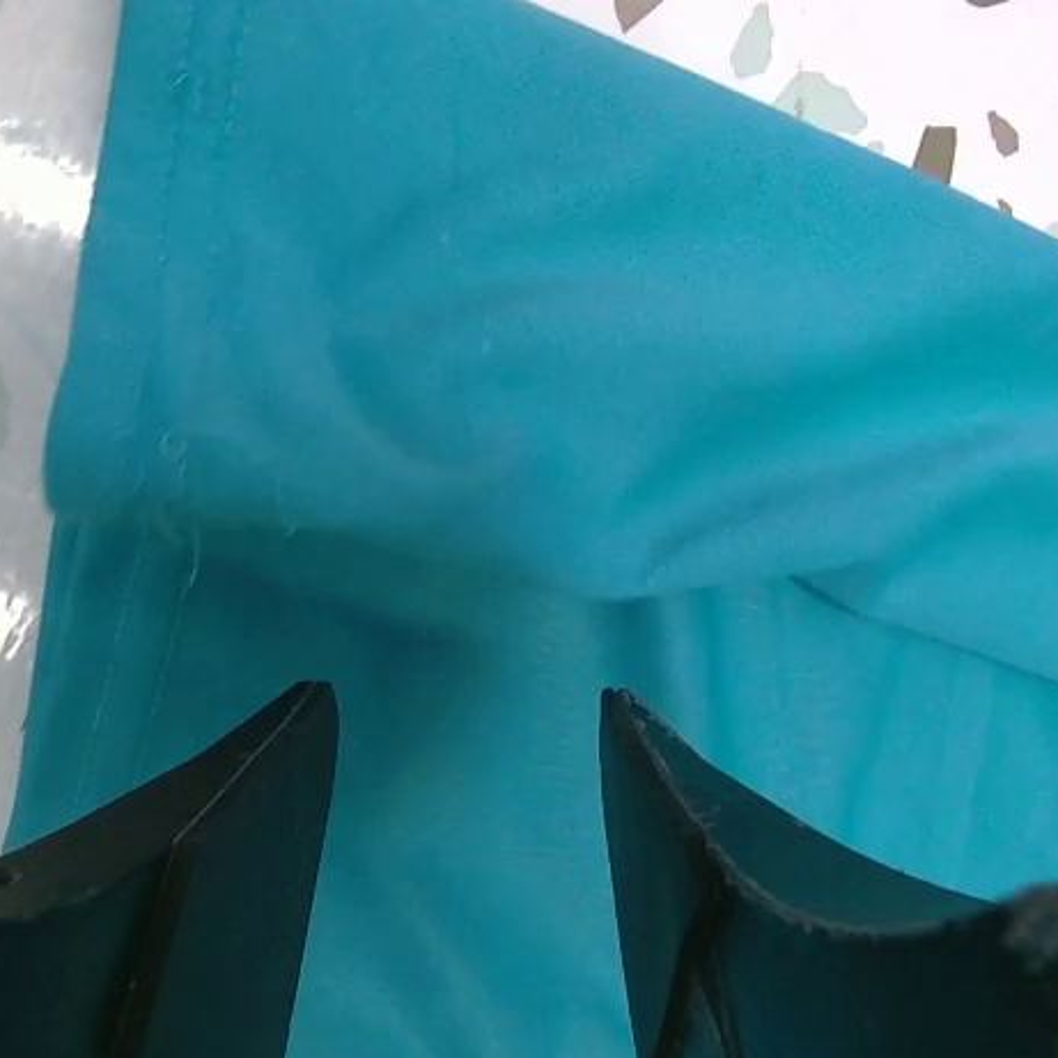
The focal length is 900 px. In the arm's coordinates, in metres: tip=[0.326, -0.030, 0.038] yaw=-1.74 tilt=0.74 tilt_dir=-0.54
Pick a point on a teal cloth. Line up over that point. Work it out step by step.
Teal cloth: at (517, 372)
Spot straight below the gripper: (425, 661)
Error right in the picture: about 0.017 m
Error up in the picture: about 0.056 m
Picture right, in the arm's axes = (cos(yaw), sin(yaw)) = (cos(-1.74), sin(-1.74)) = (-0.168, -0.986)
Picture up, in the arm's axes = (-sin(yaw), cos(yaw)) = (0.986, -0.168)
Move = error right * picture right + error up * picture up = 0.017 * (-0.168, -0.986) + 0.056 * (0.986, -0.168) = (0.052, -0.026) m
Target = tip + move = (0.326, -0.030) + (0.052, -0.026) = (0.378, -0.056) m
Distance to move = sqrt(0.052^2 + (-0.026)^2) = 0.058 m
Lined up before moving (within 0.02 m)? 0.058 >= 0.02, so no
